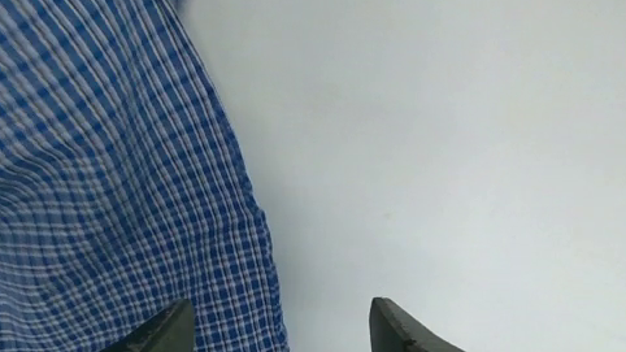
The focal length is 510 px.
distance from camera to the plaid seen at 57,183 (inches): 7.7
sideways alignment to the plaid seen at 57,183 (inches; positive means right): -3.4
